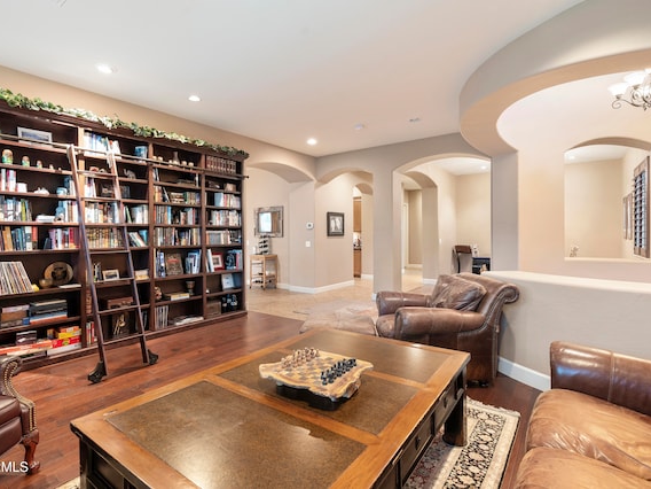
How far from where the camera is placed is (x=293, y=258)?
24.9 feet

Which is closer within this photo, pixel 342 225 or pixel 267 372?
pixel 267 372

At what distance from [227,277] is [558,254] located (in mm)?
5040

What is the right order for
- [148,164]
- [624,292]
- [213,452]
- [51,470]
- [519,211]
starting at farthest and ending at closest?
[519,211] > [148,164] > [624,292] > [51,470] > [213,452]

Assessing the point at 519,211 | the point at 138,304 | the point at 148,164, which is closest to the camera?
the point at 138,304

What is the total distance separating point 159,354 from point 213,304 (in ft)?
4.58

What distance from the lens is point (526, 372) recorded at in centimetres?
289

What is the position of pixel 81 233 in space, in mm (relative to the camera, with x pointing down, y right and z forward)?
(-108, -2433, 3231)

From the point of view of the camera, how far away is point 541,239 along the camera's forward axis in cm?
508

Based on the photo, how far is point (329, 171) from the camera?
689 centimetres

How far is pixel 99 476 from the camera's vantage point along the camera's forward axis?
1.18m

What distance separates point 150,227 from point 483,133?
13.8 ft

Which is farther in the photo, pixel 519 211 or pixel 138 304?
pixel 519 211

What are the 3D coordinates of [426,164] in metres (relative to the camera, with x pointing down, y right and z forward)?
(-1.86, 2.36, 7.88)

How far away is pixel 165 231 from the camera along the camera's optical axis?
14.2 ft

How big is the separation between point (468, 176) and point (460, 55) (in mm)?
7100

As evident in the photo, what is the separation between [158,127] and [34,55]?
1.49 metres

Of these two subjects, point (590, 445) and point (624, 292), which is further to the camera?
point (624, 292)

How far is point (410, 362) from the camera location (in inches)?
75.0

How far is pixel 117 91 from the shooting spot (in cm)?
368

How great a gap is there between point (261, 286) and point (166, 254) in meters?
3.64

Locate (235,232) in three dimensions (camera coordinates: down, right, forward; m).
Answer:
(-0.19, -1.45, 5.27)

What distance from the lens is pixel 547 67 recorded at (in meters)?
2.53
